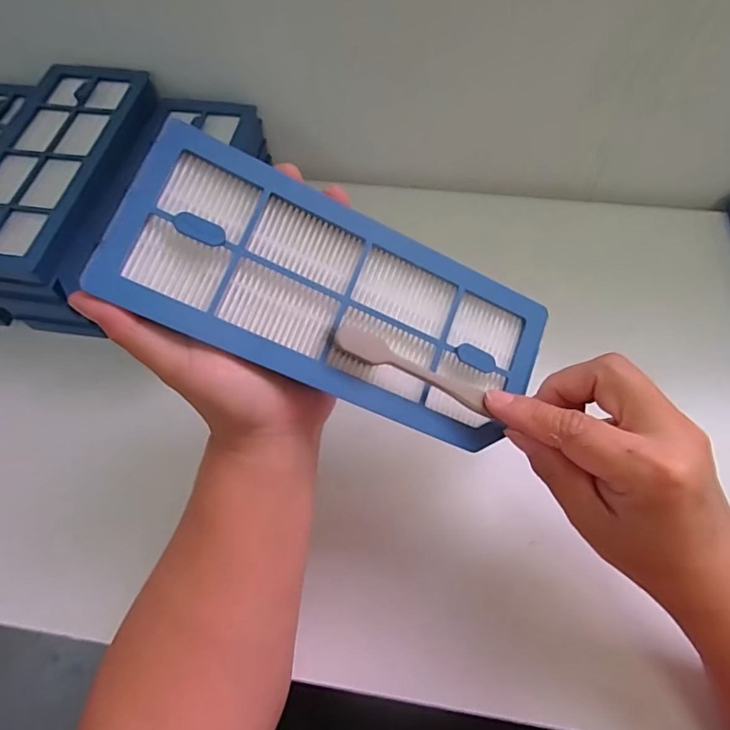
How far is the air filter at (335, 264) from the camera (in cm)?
22.3
